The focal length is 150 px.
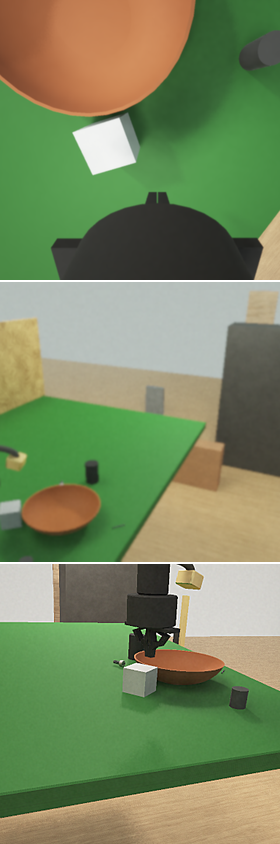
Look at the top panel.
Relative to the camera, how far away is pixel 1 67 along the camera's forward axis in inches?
5.99

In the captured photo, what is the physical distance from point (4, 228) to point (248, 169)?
36.7 centimetres

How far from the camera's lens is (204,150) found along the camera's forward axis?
0.193m

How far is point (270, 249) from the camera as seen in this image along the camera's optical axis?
1.141 m

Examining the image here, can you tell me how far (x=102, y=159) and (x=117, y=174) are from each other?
6.3 cm

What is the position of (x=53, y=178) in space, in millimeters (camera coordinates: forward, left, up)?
(226, 114, -52)

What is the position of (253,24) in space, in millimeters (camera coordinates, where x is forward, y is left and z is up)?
(149, -120, 122)

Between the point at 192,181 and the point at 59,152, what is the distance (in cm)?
18.1

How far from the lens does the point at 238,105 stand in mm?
173

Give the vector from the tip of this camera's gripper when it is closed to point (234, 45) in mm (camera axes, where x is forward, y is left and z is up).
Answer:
(31, -88, 149)

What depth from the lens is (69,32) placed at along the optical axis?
16.9 cm

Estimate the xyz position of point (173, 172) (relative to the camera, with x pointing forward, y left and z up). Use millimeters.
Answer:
(206, -47, -45)

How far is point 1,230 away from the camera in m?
0.260

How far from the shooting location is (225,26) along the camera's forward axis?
153 mm

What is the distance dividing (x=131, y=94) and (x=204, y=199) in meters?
0.176

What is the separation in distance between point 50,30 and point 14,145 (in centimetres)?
14.4

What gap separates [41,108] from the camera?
0.199 meters

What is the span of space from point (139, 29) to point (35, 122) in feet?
0.532

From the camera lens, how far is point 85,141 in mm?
155
